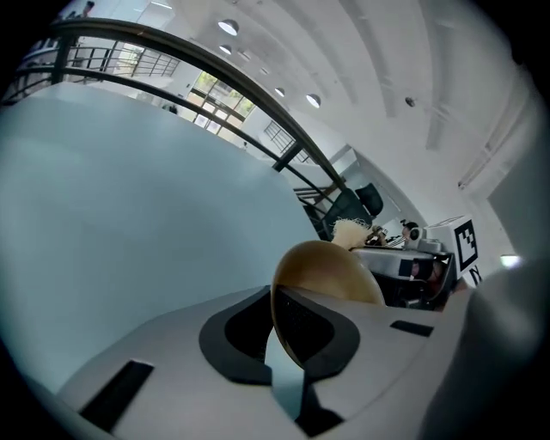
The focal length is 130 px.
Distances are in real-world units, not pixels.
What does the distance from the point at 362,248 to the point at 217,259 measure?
203 mm

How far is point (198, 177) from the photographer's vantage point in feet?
0.890

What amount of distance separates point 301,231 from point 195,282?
379 mm

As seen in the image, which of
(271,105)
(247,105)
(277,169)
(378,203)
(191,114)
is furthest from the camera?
(247,105)

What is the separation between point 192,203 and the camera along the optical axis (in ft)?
0.725

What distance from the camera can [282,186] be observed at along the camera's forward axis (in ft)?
2.039

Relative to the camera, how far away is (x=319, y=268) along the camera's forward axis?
0.137m

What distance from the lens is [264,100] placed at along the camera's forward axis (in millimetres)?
477

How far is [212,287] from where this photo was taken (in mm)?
162

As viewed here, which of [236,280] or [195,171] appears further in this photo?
[195,171]

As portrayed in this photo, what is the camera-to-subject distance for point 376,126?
8.891ft

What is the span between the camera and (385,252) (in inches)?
4.36

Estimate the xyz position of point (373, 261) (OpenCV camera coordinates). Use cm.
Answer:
(10.5, 4.2, 11.4)

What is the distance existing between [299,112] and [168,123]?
6724 mm

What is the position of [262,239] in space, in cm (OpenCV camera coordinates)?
(-2.5, 4.1, 30.0)

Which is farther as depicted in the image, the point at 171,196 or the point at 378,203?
the point at 378,203

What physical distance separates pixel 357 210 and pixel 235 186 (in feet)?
3.802

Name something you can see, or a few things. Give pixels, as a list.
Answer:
- bowl [331,273]
